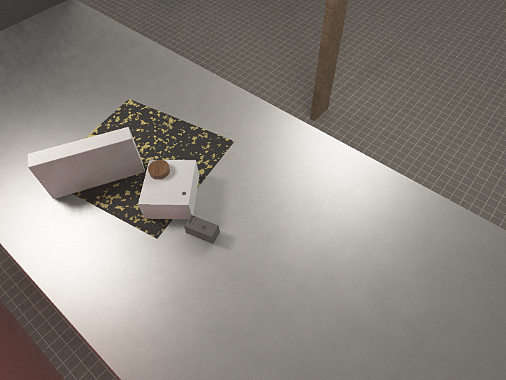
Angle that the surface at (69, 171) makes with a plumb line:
0 deg
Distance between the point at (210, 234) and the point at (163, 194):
5 in
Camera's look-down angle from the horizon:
54 deg
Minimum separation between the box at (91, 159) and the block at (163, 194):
1 in
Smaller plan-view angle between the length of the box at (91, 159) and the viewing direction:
70 deg
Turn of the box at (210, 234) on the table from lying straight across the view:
24 deg
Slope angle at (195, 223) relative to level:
0 deg
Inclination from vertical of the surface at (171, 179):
90 deg
